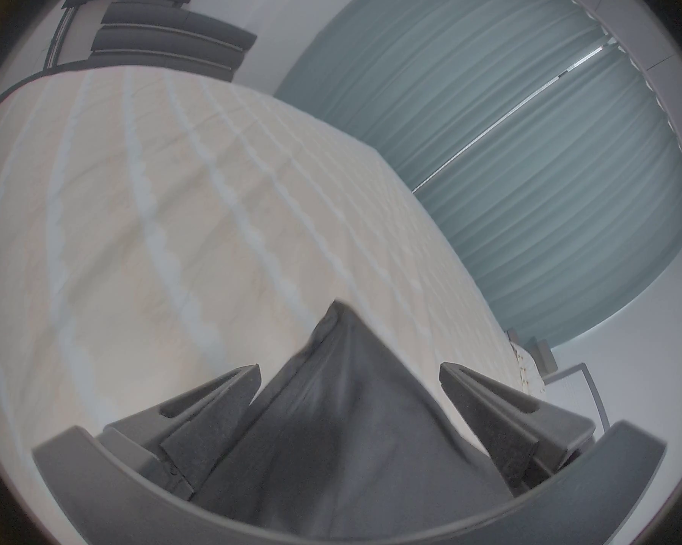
Operator: Estimate depth: point column 291, row 289. I need it in cm. Return JSON.
Robot: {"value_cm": 16.6}
Operator: Determine the additional camera distance of point column 418, row 224 over point column 366, row 212. I need it in cm. Return JSON.
Robot: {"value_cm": 26.5}
Operator: Which is more close to camera, point column 454, row 122 or point column 444, row 354? Return JSON.
Robot: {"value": "point column 444, row 354"}
